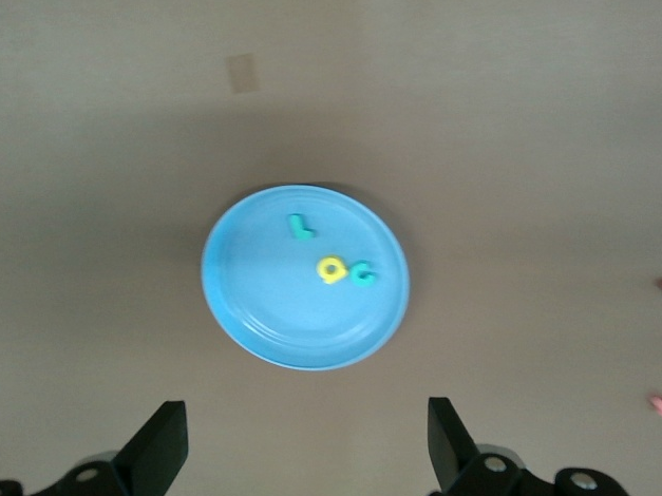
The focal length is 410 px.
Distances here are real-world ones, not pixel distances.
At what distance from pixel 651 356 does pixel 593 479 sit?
0.436m

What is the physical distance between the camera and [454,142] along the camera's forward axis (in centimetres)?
35.6

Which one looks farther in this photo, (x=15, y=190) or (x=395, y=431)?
(x=395, y=431)

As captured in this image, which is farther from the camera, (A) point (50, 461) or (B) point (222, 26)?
(A) point (50, 461)

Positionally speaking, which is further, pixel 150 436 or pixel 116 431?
pixel 116 431

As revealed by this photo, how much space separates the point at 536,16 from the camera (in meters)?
0.314

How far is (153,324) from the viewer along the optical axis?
0.453 metres

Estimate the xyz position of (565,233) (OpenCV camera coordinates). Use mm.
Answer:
(220, -13, 379)

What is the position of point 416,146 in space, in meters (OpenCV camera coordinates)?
(0.075, -0.089, 0.359)

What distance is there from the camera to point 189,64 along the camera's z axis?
34.7 centimetres

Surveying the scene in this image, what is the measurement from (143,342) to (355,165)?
0.311 metres

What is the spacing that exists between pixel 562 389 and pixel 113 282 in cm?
50.5

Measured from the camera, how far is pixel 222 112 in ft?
1.181

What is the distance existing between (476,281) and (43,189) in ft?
1.428

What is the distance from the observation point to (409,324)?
16.92 inches

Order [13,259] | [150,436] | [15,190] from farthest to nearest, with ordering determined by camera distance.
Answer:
[13,259]
[15,190]
[150,436]

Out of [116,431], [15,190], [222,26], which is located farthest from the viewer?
[116,431]

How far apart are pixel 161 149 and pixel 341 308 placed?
0.230 meters

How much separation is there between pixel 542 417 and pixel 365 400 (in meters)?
0.205

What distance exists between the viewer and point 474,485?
9.5 cm

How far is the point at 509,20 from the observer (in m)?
0.317

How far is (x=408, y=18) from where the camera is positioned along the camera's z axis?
32.2 centimetres

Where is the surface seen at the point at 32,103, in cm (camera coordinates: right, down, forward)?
(-26.8, -12.9, 36.9)
